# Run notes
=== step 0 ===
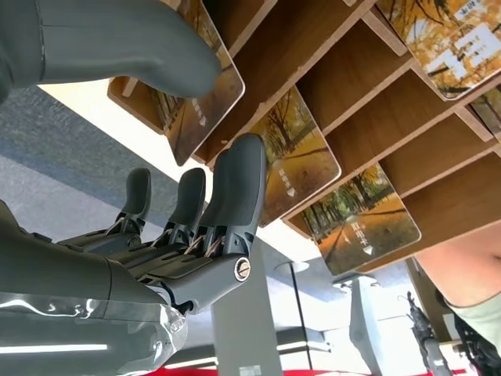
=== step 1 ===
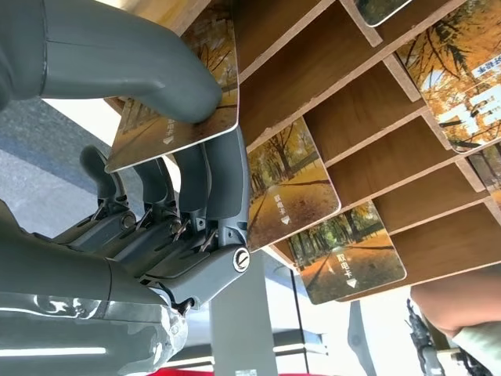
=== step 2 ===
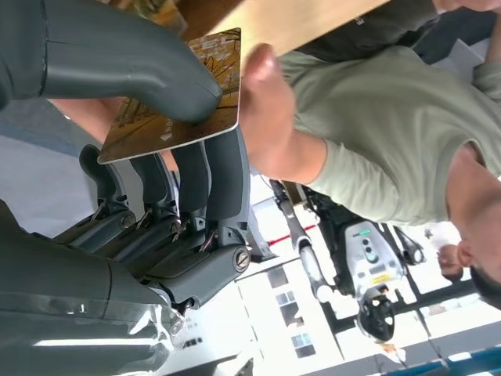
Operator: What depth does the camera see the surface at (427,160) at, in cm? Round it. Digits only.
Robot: 68
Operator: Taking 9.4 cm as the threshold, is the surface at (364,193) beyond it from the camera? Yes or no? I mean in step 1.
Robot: Yes.
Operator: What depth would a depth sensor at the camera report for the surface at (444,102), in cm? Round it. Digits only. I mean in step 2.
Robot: 70
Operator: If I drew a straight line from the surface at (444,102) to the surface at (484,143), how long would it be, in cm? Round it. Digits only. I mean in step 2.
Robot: 11
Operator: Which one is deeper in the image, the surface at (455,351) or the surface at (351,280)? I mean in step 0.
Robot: surface at (351,280)
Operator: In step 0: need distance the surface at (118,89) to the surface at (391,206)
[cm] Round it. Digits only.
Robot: 13
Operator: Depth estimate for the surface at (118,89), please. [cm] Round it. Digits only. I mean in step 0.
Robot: 15
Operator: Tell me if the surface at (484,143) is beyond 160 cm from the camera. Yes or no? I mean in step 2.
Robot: No.
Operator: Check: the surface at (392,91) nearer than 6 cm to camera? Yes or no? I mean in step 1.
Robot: No.
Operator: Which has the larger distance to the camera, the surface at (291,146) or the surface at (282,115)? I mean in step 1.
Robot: surface at (291,146)
